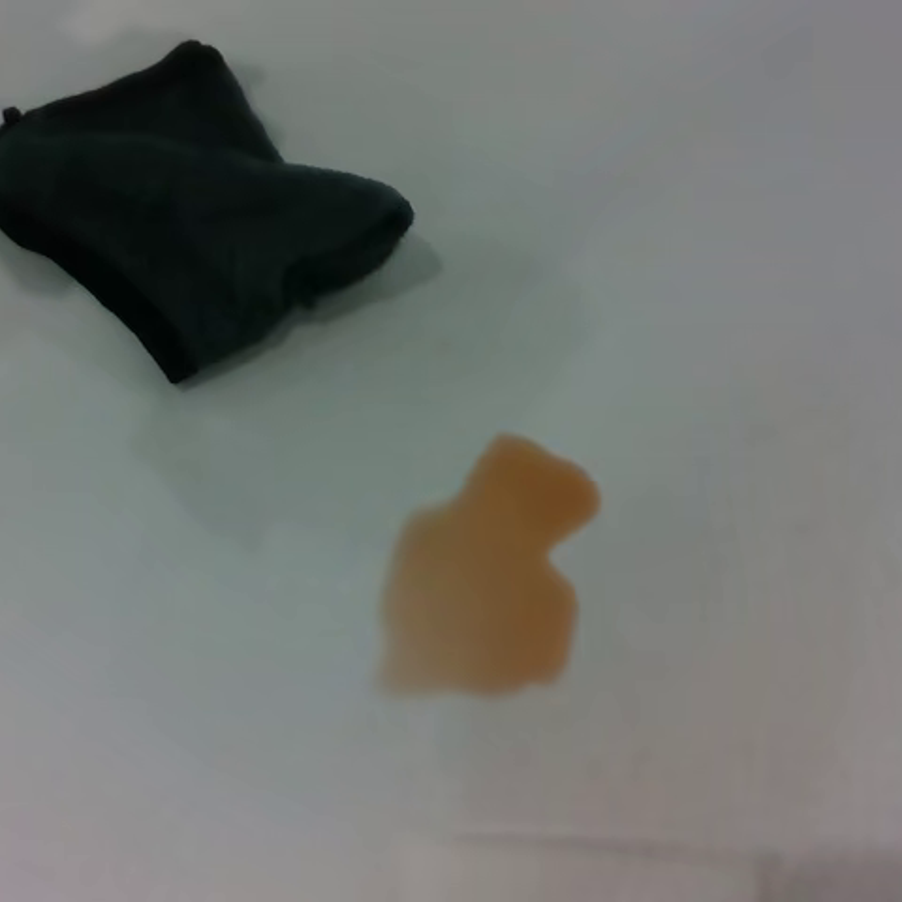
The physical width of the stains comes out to 4.6 cm.
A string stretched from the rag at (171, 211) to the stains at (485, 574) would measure 13.4 cm.
